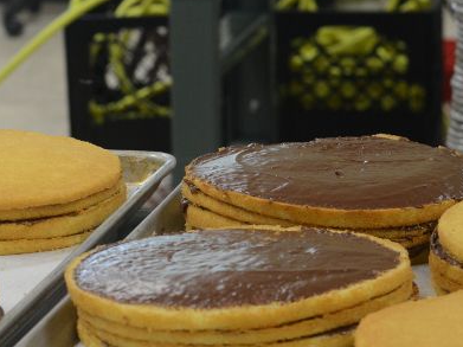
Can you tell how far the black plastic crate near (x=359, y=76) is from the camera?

4.10 meters.

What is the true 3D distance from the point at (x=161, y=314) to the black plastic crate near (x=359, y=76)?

1.89 meters.

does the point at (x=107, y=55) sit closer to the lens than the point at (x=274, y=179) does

No.

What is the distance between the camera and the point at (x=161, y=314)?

2.34 meters.

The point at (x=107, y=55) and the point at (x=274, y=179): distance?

1.61 meters.

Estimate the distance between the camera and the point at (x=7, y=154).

2.67 meters.

